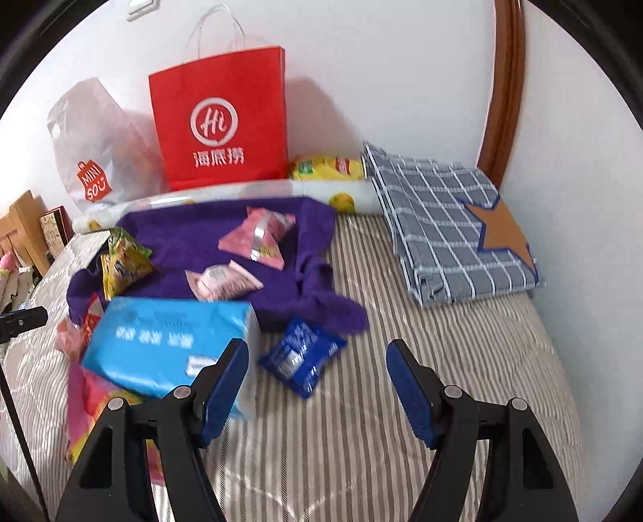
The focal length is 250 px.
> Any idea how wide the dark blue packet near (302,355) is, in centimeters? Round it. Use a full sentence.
The dark blue packet near (302,355) has a width of 4 centimeters.
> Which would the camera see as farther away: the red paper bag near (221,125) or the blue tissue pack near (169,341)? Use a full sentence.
Of the red paper bag near (221,125) and the blue tissue pack near (169,341), the camera is farther from the red paper bag.
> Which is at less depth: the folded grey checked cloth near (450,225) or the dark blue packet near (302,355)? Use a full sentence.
In the depth comparison of the folded grey checked cloth near (450,225) and the dark blue packet near (302,355), the closer one is the dark blue packet.
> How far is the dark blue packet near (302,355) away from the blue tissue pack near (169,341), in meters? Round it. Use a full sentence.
The estimated distance from the blue tissue pack near (169,341) to the dark blue packet near (302,355) is 0.11 meters.
